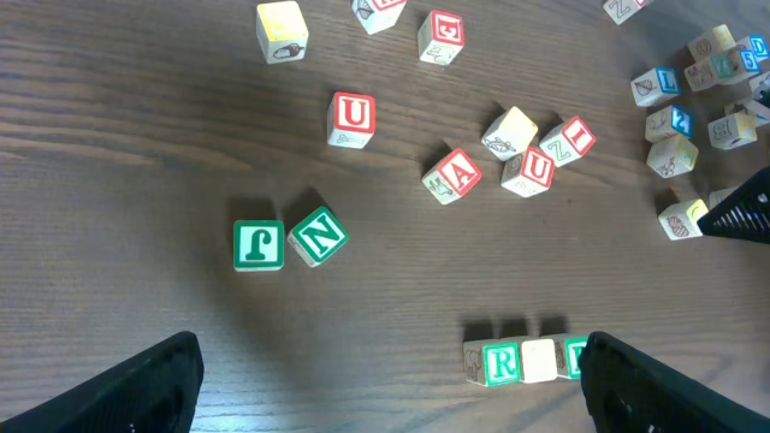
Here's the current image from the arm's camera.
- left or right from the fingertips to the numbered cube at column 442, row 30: right
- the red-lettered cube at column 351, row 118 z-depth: 28 cm
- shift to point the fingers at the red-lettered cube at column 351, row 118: 3 cm left and 1 cm up
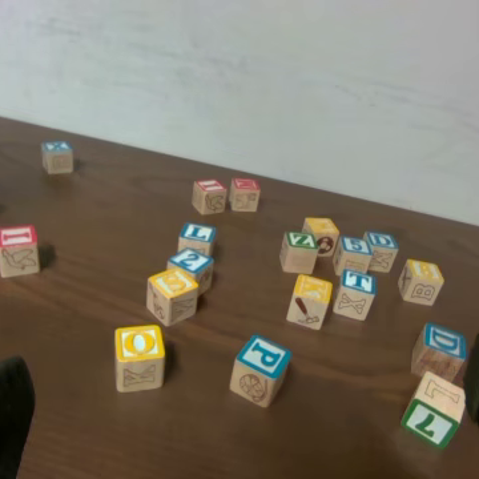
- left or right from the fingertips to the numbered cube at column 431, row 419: right
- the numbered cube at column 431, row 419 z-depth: 28 cm
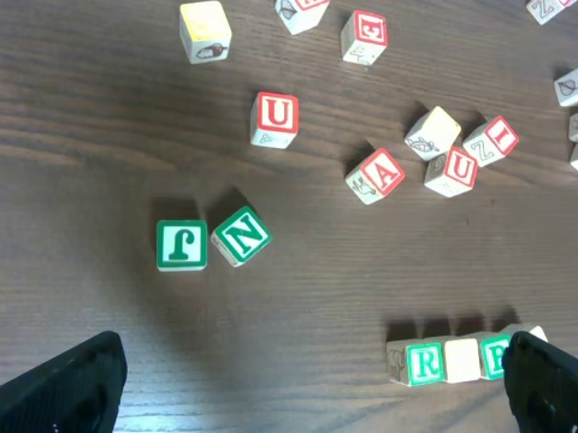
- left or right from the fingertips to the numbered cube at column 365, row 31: right
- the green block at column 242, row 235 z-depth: 26 cm
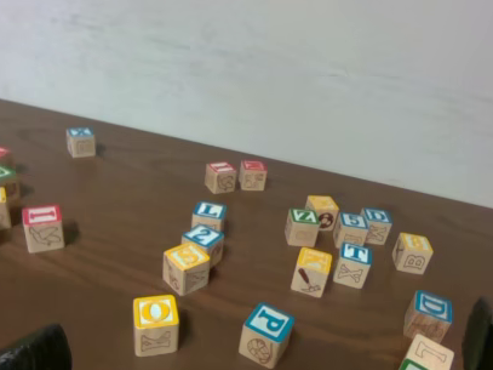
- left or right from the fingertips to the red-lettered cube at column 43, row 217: left
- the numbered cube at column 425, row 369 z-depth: 28 cm
